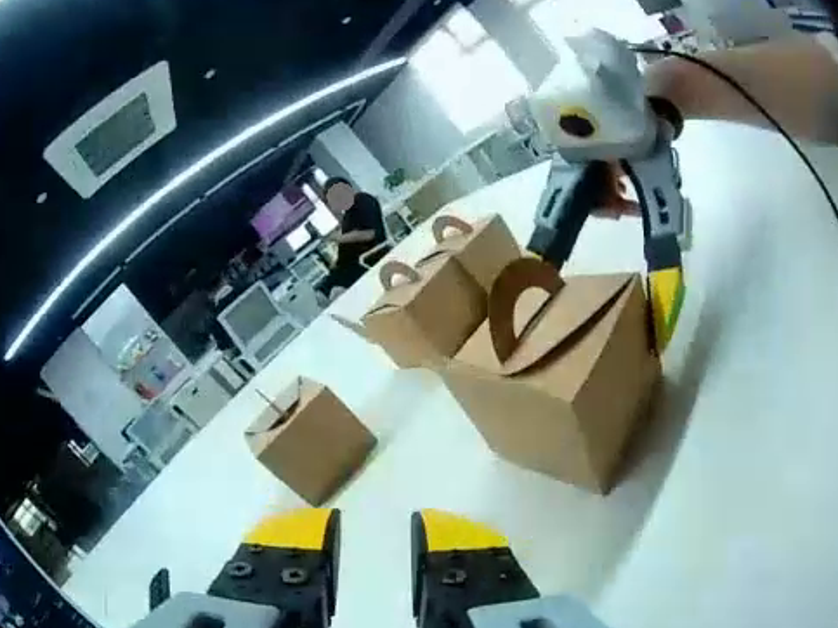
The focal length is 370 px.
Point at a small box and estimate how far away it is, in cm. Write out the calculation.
Position in the image: (313, 439)
Edge pixels: (276, 475), (343, 402)
Size in the image = √((343 − 276)² + (475 − 402)²) = 99 px
True size ≈ 9.4 cm
Distance = focal length × true size / size in the image = 370 × 9.4 / 99 = 35.1 cm
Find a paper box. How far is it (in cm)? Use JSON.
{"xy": [564, 375], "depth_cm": 14.7}
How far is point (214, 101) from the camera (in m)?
2.498
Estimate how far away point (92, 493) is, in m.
3.603
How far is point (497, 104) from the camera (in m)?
3.950
